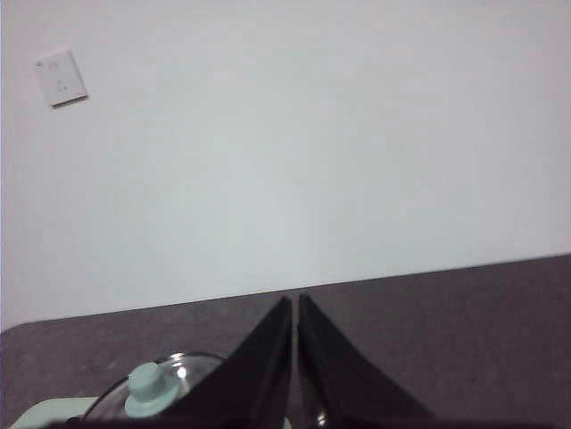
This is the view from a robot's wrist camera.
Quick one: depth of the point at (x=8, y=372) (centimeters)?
Its depth is about 78.3 centimeters.
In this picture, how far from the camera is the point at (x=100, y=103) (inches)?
Depth: 31.0 inches.
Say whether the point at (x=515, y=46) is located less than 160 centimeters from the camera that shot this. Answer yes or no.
yes
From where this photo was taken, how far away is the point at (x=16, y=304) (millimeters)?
Roughly 987 millimeters.
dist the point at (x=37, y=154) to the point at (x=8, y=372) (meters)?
The distance is about 0.439 meters.
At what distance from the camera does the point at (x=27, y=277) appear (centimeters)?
About 95.3 centimeters from the camera.
